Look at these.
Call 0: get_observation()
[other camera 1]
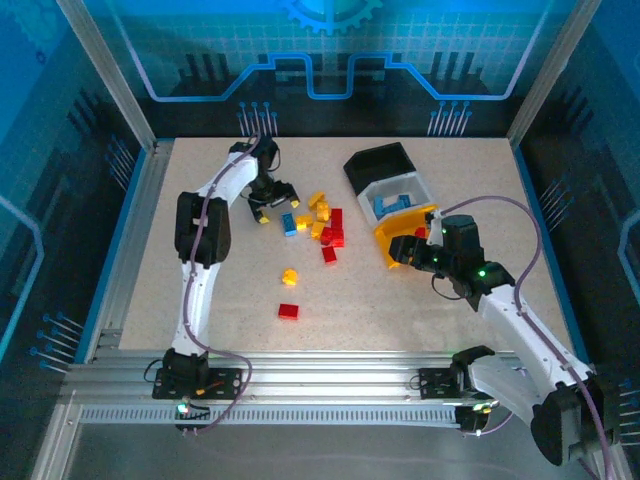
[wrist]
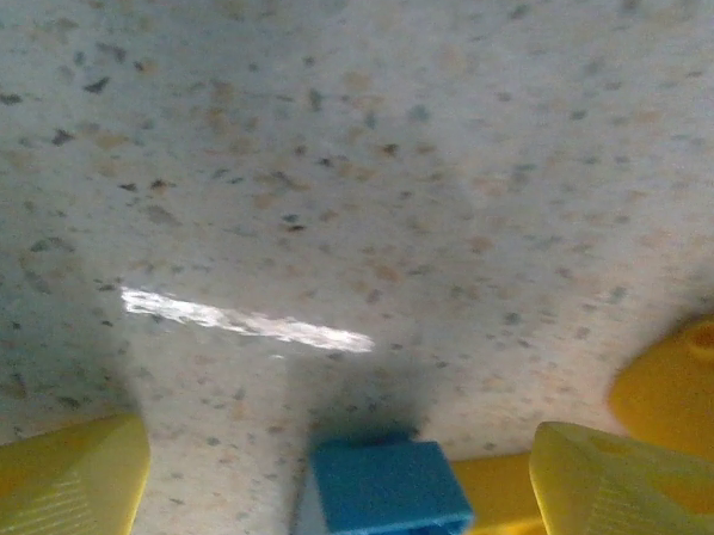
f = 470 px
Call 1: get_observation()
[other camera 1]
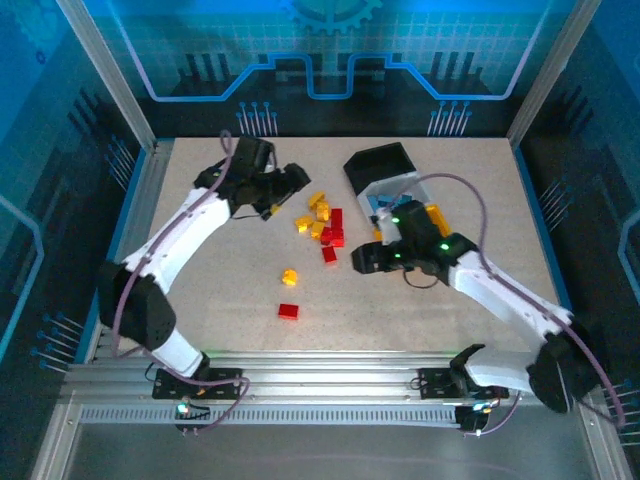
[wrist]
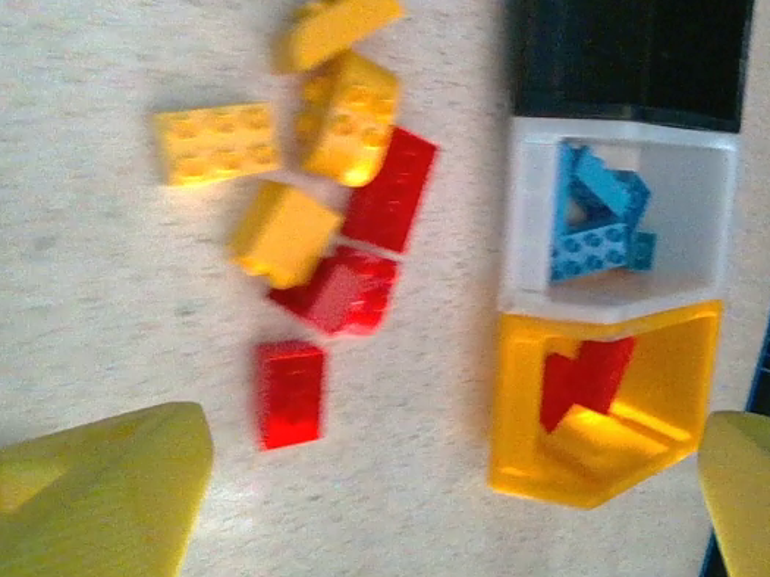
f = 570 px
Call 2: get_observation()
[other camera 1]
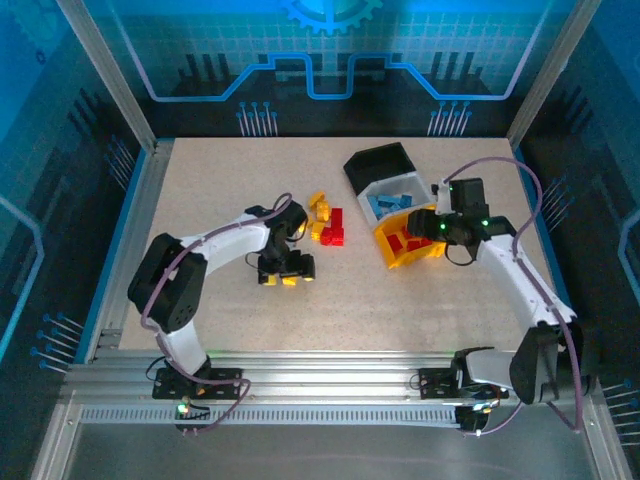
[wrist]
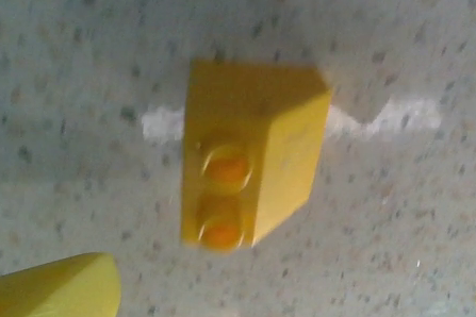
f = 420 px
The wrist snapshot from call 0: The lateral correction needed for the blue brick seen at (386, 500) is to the right.
